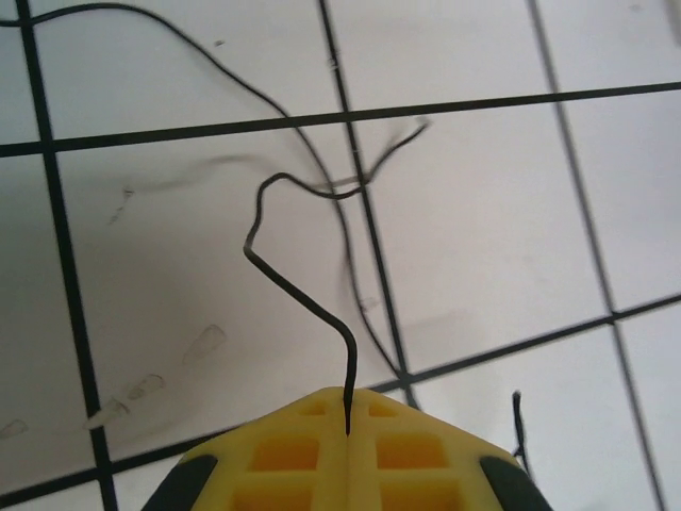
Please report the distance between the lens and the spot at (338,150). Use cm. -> Around 15.5 cm.
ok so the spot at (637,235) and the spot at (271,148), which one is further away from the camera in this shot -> The spot at (637,235) is the more distant one.
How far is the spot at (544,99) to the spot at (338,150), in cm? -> Close to 10.0 cm.
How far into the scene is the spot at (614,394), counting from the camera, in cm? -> Roughly 17.5 cm from the viewpoint.
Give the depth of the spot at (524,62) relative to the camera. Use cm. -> Roughly 18.3 cm from the viewpoint.
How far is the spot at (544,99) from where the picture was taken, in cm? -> I'd say 18.4 cm.
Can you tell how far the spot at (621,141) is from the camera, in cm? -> The camera is 19.3 cm from the spot at (621,141).
